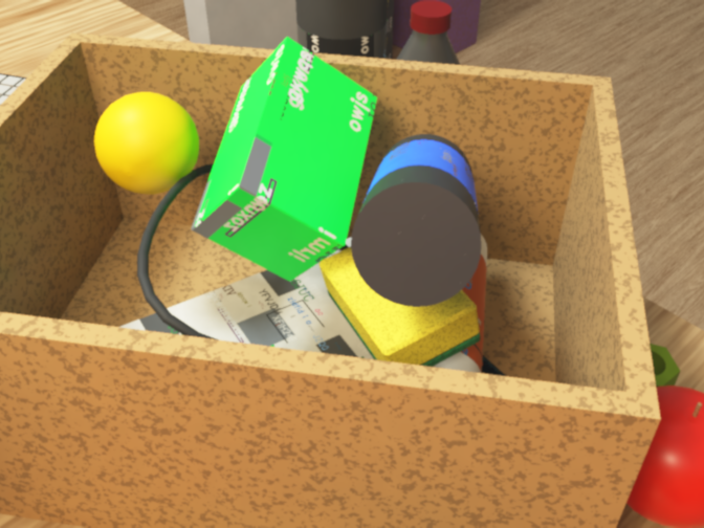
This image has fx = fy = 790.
1. Is the distance from the camera to the ball at (146, 143) smaller than the distance from the camera to the bottle at (419, 223)?
no
2. The box at (288, 163) is how far from the camera?
46.9cm
3. Do you think point (365, 109) or point (462, 46) is closer to the camera?
point (365, 109)
4. I want the one farther from the camera, point (108, 313) or point (677, 424).
point (108, 313)
